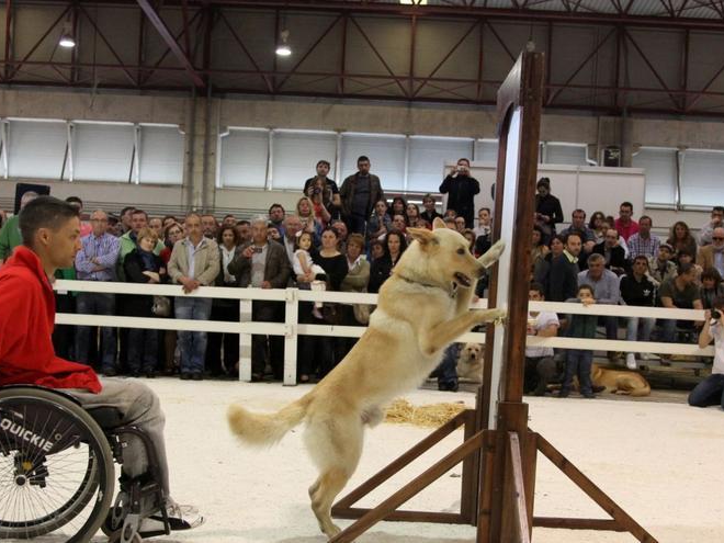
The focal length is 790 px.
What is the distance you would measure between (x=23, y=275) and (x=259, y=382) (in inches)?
227

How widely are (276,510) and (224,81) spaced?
15.9 meters

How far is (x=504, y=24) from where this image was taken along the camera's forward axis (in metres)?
18.4

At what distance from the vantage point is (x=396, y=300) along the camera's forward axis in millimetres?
3954

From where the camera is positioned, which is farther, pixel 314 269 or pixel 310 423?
pixel 314 269

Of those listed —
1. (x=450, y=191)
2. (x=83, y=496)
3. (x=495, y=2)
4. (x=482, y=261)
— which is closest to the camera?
(x=83, y=496)

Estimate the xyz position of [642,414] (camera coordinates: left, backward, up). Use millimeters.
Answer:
(-2729, -7818, -1391)

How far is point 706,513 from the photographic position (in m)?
4.40

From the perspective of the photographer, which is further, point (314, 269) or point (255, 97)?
point (255, 97)

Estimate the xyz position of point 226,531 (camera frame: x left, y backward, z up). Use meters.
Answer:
(0.65, -3.74, -1.24)

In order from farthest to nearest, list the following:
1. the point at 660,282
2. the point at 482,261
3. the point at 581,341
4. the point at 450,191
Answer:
1. the point at 450,191
2. the point at 660,282
3. the point at 581,341
4. the point at 482,261

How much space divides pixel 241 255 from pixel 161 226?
1748 mm

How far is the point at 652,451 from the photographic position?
238 inches

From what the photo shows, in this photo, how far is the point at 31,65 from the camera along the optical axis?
60.7 ft

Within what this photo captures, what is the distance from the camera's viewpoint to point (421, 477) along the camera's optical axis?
3.36 meters

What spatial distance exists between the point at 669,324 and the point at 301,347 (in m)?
4.45

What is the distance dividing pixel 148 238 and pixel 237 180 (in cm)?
1011

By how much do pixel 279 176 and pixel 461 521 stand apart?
15513mm

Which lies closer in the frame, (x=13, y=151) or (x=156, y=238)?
(x=156, y=238)

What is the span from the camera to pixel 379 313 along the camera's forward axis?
4.00m

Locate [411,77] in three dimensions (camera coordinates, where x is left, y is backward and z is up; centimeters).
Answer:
(-113, -1796, 441)

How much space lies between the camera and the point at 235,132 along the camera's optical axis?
18.9m

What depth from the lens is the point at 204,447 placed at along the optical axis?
5401 mm
